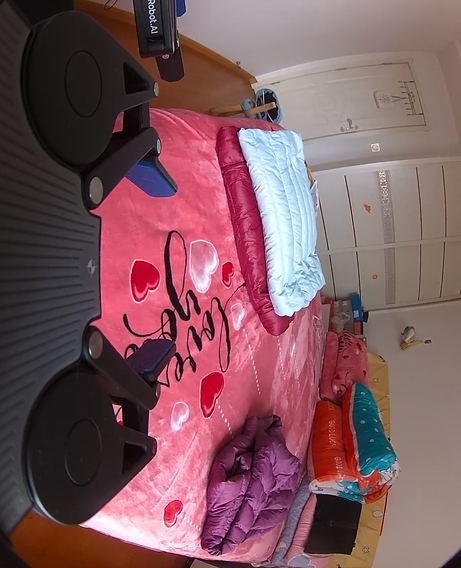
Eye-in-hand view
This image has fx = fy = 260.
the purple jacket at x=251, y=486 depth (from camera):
30cm
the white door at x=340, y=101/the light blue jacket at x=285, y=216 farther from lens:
the white door
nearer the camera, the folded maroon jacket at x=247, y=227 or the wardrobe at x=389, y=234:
the folded maroon jacket
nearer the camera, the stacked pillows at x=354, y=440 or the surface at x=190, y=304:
the surface at x=190, y=304
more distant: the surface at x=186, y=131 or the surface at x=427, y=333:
the surface at x=427, y=333
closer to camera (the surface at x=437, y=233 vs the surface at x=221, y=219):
the surface at x=221, y=219
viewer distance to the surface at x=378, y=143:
207cm
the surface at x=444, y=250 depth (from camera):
202cm
